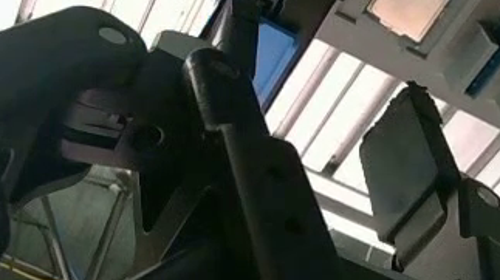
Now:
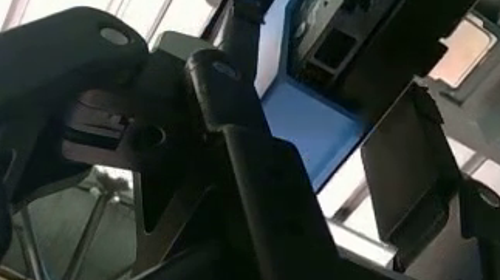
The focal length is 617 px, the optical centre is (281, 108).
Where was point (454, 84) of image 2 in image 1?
[417, 38]
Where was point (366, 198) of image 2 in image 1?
[352, 155]
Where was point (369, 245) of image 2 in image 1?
[357, 196]
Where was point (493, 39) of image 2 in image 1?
out of view
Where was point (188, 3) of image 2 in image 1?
out of view
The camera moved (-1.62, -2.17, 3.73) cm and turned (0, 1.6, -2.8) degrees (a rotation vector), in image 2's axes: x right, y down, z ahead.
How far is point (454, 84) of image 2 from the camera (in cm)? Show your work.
Match in image 1: (417, 38)
Lens distortion: small
Corrected for the turn = (417, 38) rotated by (0, -1.6, 2.8) degrees = (402, 45)
Disparity in x = 402 - 454 = -52 px
Pixels from centre = 402 - 281 = 121 px
Depth = (focal length * move right - pixels from centre * move ahead) / disparity = (617 * (-1.62) - 121 * 3.73) / (-52) = (-999.54 - 451.33) / (-52) = -1450.87 / (-52) = 27.9 cm
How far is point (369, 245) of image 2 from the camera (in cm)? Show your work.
Match in image 1: (357, 196)
Lens distortion: small
Corrected for the turn = (357, 196) rotated by (0, -1.6, 2.8) degrees = (335, 199)
Disparity in y = 199 - 245 = -46 px
Pixels from centre = 199 - 108 = 91 px
Depth = (focal length * move down - pixels from centre * move ahead) / disparity = (617 * (-2.17) - 91 * 3.73) / (-46) = (-1338.89 - 339.43) / (-46) = -1678.32 / (-46) = 36.5 cm
